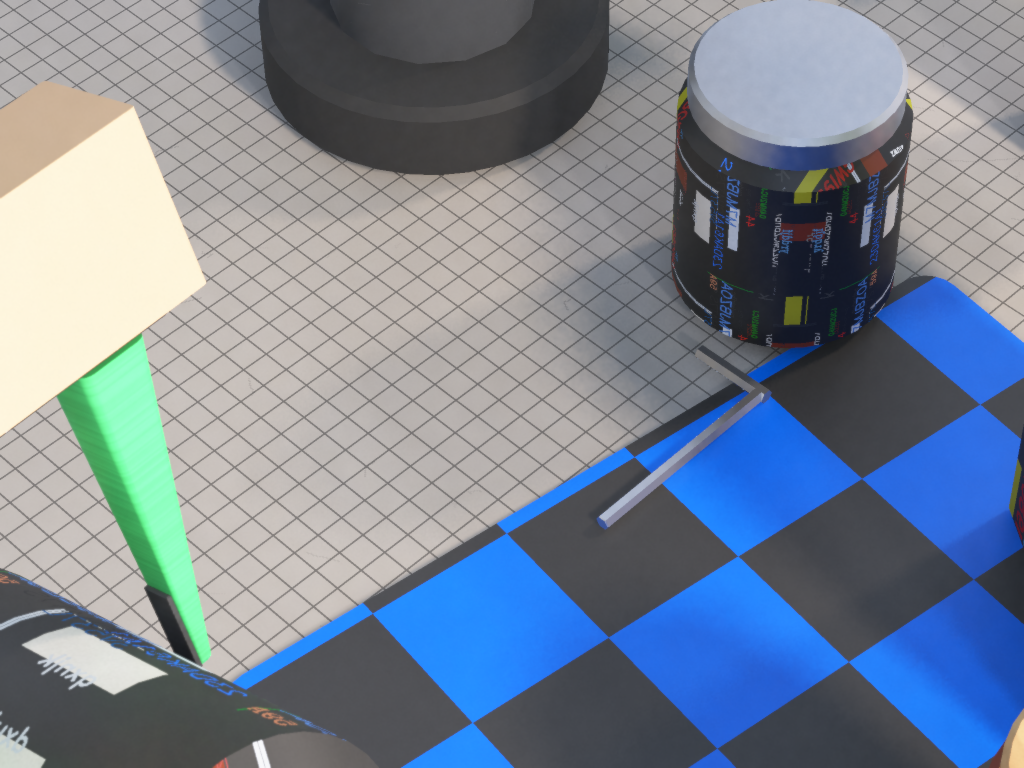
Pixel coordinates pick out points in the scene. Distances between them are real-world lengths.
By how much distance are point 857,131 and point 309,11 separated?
254 millimetres

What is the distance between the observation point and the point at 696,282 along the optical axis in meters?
1.014

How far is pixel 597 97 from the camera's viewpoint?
3.663 ft

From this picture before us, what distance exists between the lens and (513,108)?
106.8cm

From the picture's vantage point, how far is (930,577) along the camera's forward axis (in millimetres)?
952

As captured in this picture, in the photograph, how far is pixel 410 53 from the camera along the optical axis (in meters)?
1.076

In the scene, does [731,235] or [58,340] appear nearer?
[58,340]

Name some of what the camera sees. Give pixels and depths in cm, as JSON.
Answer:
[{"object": "hex key", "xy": [699, 441], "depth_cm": 98.7}]

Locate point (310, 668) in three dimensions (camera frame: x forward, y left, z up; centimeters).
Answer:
(93.0, 6.6, -9.3)

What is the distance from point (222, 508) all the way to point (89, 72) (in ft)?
0.776

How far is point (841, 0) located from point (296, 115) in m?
0.232

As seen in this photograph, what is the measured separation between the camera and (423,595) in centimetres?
95.0

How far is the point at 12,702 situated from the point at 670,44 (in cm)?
58.1

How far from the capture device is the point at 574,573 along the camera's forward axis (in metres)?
0.955

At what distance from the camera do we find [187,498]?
3.221ft

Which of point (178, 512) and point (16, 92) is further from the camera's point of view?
point (16, 92)

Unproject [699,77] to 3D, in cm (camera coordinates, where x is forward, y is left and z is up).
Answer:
(96.7, -6.4, 10.5)
